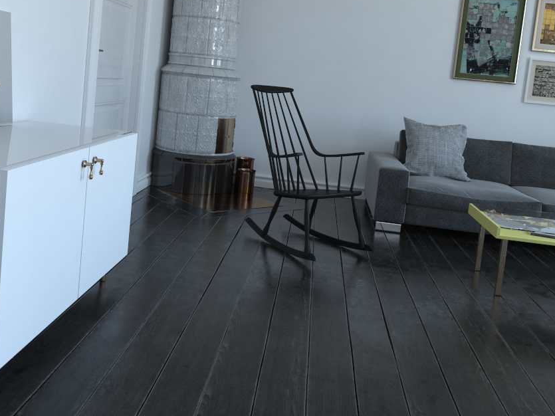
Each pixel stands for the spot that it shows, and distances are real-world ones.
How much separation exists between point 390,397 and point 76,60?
7.96ft

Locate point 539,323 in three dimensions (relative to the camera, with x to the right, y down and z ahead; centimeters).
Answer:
(128, 55, 304)

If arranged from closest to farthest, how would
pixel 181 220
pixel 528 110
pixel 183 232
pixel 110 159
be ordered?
pixel 110 159 → pixel 183 232 → pixel 181 220 → pixel 528 110

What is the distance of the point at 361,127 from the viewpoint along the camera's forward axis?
547cm

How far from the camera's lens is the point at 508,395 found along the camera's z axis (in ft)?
7.57

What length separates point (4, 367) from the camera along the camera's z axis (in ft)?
6.76

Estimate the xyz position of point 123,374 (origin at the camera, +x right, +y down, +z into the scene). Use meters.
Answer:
(-0.54, 0.57, 2.11)

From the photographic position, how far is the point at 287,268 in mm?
3417

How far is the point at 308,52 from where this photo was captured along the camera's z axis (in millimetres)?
5355

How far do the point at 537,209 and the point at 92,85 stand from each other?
127 inches

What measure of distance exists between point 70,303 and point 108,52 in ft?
7.12

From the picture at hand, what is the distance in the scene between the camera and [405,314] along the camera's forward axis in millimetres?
2945

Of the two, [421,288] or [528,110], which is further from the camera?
[528,110]

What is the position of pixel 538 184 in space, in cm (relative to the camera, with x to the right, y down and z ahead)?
(219, -21, 502)

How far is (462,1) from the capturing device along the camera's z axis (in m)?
5.14

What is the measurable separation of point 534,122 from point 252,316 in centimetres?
381

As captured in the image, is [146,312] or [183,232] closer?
[146,312]

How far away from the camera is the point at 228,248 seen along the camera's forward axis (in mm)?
3665

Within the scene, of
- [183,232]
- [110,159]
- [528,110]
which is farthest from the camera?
[528,110]

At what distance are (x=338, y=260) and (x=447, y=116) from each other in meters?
2.39

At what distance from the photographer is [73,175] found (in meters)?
2.13

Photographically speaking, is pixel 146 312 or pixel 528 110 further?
pixel 528 110

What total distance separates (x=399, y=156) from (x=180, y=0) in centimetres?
232
